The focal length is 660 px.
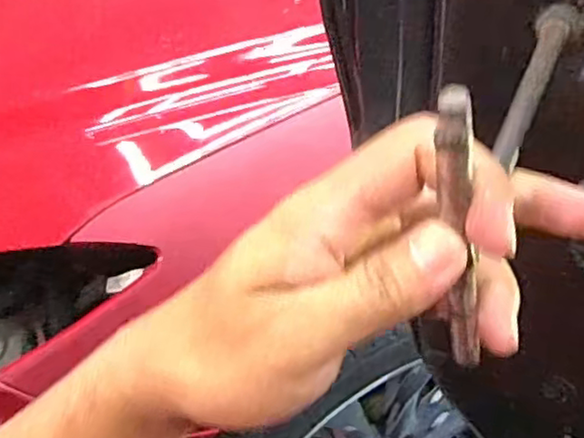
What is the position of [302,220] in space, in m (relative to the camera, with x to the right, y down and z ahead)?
(0.003, 0.001, 0.213)

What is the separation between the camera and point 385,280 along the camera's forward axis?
0.674 feet

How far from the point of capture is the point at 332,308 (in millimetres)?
204

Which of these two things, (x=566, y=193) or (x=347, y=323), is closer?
(x=347, y=323)

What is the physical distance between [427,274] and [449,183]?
0.099 feet

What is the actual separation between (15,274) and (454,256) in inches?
30.73

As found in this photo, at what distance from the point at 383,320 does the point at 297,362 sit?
0.03m

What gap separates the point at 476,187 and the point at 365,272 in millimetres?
41

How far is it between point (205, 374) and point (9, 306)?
74.8 cm

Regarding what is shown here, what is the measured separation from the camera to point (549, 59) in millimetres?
278

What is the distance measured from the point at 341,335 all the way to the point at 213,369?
1.72 inches

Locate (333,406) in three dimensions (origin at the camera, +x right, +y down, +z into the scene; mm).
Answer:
(51, 233, 803)

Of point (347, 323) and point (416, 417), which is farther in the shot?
point (416, 417)

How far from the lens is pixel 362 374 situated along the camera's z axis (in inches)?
31.99

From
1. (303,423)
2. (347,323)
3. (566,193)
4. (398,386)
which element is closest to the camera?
(347,323)

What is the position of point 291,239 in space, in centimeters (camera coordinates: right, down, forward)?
(0.0, 0.7, 21.2)

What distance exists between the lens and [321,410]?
2.618ft

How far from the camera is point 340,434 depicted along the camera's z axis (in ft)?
2.86

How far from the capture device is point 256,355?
20.5cm

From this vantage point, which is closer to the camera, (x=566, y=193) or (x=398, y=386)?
(x=566, y=193)

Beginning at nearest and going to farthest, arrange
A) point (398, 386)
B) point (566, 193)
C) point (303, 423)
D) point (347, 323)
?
point (347, 323) → point (566, 193) → point (303, 423) → point (398, 386)

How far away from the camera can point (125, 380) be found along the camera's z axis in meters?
0.24

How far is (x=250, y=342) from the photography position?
20.6 cm
